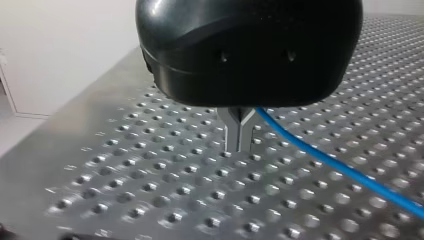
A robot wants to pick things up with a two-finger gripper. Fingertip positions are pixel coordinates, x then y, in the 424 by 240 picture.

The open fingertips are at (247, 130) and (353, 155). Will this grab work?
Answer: Yes

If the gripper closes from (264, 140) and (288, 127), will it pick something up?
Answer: Yes

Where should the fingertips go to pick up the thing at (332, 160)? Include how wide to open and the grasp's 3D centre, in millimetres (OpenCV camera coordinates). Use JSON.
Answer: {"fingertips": [[253, 123], [365, 180]], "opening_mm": 89, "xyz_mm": [60, 13, 212]}

